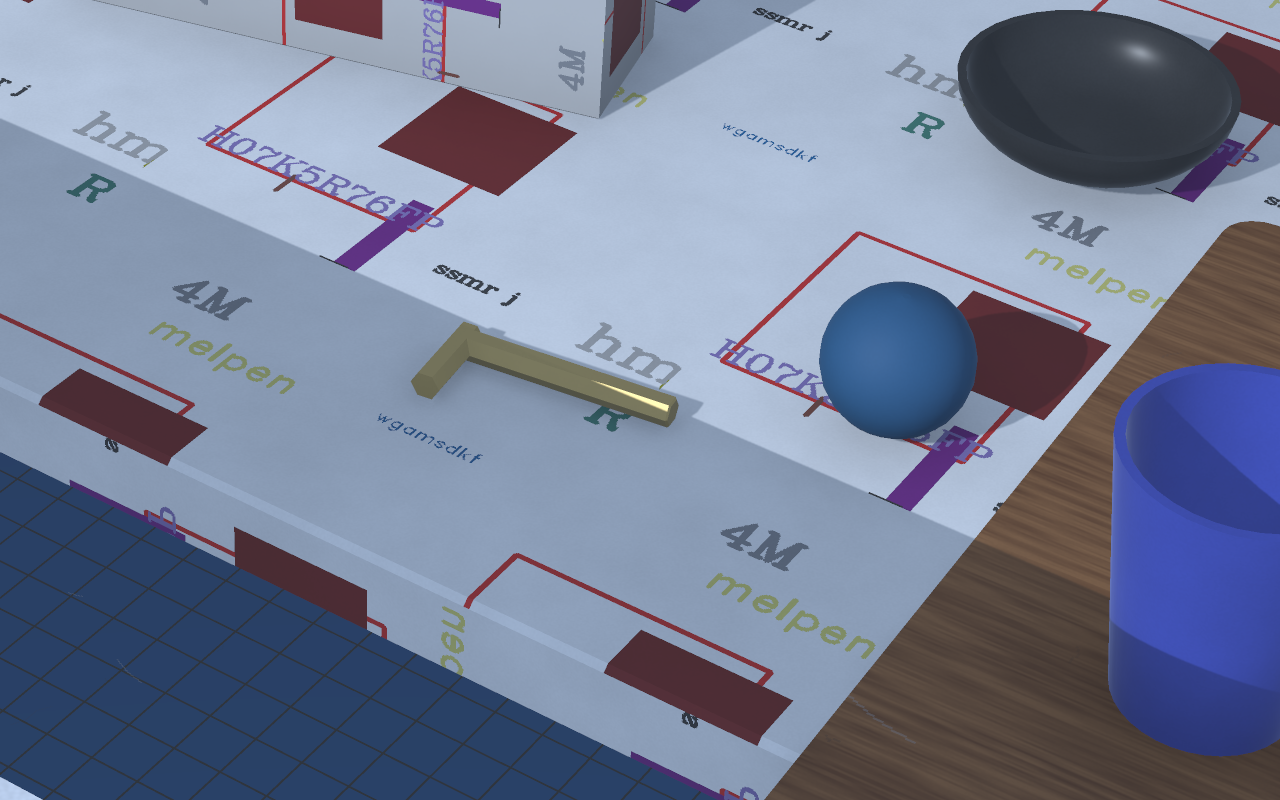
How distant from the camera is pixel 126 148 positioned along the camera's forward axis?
1.031m

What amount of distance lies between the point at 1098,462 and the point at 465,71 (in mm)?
268

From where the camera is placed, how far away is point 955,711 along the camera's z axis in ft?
2.763

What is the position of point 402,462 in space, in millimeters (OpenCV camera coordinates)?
(-68, 18, 912)

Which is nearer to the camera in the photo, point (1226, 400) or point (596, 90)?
point (1226, 400)

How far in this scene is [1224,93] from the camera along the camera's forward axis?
1.057m

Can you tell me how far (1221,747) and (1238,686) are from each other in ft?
0.081

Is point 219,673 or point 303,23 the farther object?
point 219,673

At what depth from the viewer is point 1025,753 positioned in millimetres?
831

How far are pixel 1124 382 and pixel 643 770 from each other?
2.500ft

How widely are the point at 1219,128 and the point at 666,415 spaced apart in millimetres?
228

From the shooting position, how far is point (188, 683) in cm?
171.4

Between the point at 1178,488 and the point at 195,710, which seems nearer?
the point at 1178,488

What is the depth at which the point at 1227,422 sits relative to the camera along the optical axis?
0.838m

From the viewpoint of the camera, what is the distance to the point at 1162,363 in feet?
3.184

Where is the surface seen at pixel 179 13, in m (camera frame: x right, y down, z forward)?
(-0.158, -0.132, 1.092)

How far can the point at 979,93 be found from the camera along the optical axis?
106.4cm
